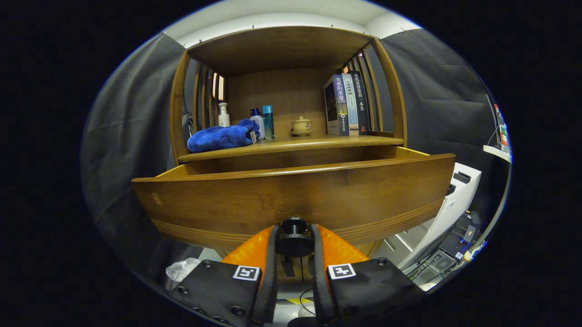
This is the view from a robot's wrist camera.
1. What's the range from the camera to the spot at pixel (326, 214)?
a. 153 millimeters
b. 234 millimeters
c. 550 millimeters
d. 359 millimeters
a.
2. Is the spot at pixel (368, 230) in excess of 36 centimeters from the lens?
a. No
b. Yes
a.
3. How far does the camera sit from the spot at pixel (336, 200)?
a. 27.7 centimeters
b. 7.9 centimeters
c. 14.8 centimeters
c.
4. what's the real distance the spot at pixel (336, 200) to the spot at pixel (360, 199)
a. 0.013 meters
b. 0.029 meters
b.
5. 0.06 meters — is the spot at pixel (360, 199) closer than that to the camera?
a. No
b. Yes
a.
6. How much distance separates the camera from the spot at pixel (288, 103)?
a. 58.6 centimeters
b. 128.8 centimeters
a.
